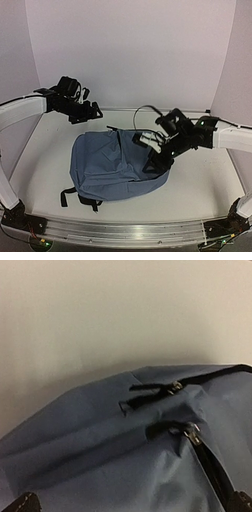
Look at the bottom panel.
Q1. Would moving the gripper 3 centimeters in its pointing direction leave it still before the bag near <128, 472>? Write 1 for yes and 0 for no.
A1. 1

